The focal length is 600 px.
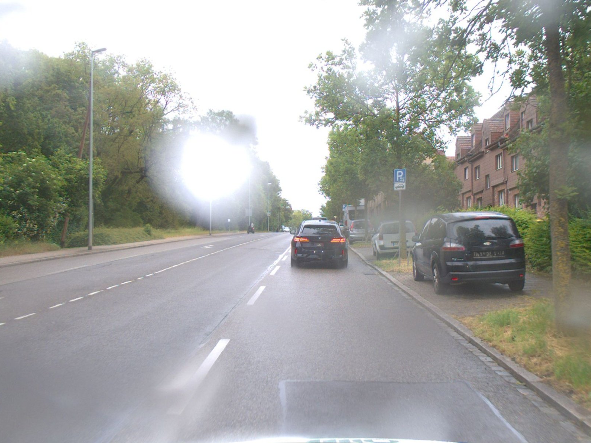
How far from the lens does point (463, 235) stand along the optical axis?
38.5 ft

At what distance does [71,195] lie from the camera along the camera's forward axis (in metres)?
33.1

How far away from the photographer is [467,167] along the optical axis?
54.4m

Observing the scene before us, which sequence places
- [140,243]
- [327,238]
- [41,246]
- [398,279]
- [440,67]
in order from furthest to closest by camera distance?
[140,243]
[41,246]
[327,238]
[398,279]
[440,67]

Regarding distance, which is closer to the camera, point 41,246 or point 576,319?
point 576,319

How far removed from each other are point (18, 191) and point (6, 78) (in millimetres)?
10676

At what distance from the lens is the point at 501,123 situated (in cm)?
4699

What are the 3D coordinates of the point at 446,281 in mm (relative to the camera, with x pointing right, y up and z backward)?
(3044, -1158, -11960)

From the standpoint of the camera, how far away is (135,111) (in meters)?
70.9

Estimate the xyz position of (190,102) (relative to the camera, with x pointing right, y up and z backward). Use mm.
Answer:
(-12062, 13046, -68759)

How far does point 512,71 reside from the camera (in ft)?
27.5

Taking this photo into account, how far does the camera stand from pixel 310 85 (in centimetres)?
2031

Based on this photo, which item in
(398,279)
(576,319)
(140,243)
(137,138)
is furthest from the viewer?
(137,138)

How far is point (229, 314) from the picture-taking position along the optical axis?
31.7 ft

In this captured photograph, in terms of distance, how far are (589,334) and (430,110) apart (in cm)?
1373

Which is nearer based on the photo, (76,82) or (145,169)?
(76,82)

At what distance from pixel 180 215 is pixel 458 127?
48.2 m

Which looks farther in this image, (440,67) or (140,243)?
(140,243)

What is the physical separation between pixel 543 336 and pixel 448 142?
47.9 ft

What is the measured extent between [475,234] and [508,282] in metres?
1.45

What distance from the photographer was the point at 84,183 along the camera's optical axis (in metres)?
33.3

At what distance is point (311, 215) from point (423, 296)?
7123mm

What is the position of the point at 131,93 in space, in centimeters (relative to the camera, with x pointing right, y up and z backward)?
(-1691, 1259, -6238)
